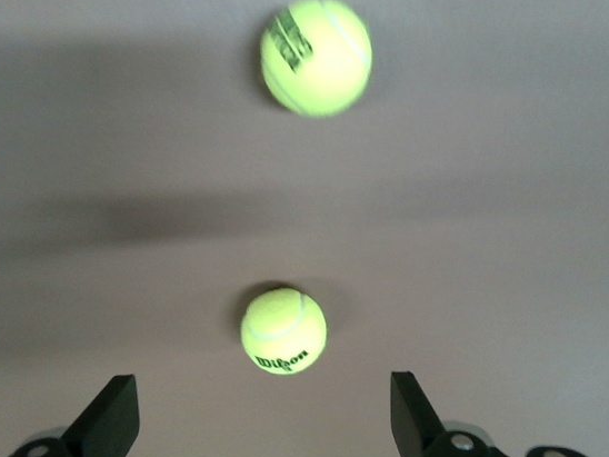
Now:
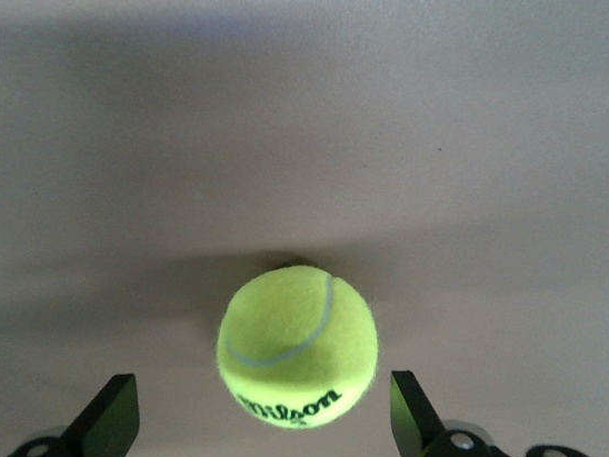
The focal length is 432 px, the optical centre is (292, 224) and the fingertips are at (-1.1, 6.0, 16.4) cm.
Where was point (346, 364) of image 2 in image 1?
[311, 338]
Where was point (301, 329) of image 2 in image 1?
[289, 321]
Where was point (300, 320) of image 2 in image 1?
[288, 316]
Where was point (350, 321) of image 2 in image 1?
[313, 317]
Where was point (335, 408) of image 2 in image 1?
[305, 360]
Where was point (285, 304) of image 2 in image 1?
[279, 308]
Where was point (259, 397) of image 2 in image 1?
[267, 355]
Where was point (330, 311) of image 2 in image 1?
[303, 312]
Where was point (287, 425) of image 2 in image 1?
[280, 371]
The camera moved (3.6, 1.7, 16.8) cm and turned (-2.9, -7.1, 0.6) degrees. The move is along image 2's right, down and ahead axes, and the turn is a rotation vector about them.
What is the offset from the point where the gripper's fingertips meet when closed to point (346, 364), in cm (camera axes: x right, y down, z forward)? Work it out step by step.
In image 1: (311, 338)
Lens distortion: small
Without the rotation = (311, 338) rotated by (2.9, 7.1, -0.6) degrees = (366, 316)
Shift in y = 316 - 364 = -48 px
Pixels from centre = 316 - 224 = 92 px
Depth = (focal length * move down - pixels from centre * move ahead) / shift = (432 * 1.7 - 92 * 16.8) / (-48) = (734.4 - 1545.6) / (-48) = -811.2 / (-48) = 16.9 cm
Right of the camera = (x - centre x) * depth / focal length = (346 - 292) * 16.9 / 432 = 2.1 cm
Down from the camera = (y - centre y) * depth / focal length = (364 - 224) * 16.9 / 432 = 5.5 cm
Offset = (right, down, depth) - fingertips = (2.1, 5.5, 16.9) - (-1.1, 6.0, 16.4) = (3.2, -0.5, 0.5) cm
Between the fingers? maybe
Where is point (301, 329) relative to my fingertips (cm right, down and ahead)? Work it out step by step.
In image 1: (289, 321)
Lens distortion: small
Without the rotation = (289, 321) rotated by (2.9, 7.1, -0.6) degrees = (343, 299)
Shift in x = 343 - 301 = 42 px
Pixels from centre = 343 - 292 = 51 px
Depth = (focal length * move right - pixels from centre * move ahead) / shift = (432 * 3.6 - 51 * 16.8) / 42 = (1555.2 - 856.8) / 42 = 698.4 / 42 = 16.6 cm
Right of the camera = (x - centre x) * depth / focal length = (301 - 292) * 16.6 / 432 = 0.3 cm
Down from the camera = (y - centre y) * depth / focal length = (329 - 224) * 16.6 / 432 = 4.0 cm
Offset = (right, down, depth) - fingertips = (0.3, 4.0, 16.6) - (-1.1, 6.0, 16.4) = (1.4, -2.0, 0.2) cm
Between the fingers? no
